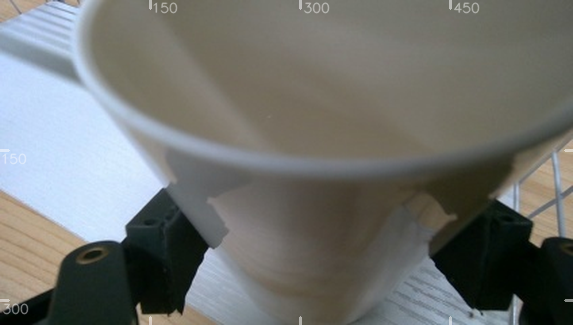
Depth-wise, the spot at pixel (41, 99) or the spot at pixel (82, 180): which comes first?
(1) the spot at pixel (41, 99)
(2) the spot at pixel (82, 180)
(2)
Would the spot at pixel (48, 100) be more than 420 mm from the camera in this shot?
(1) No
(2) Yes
(1)
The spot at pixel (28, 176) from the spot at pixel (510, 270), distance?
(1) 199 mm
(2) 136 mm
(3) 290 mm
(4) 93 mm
(1)
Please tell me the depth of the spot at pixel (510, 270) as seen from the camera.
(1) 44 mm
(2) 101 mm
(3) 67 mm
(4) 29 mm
(3)
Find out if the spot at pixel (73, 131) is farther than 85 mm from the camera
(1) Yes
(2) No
(1)
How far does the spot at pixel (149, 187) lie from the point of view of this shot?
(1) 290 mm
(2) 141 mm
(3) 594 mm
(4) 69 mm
(2)
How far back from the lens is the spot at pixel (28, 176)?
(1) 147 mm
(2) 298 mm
(1)
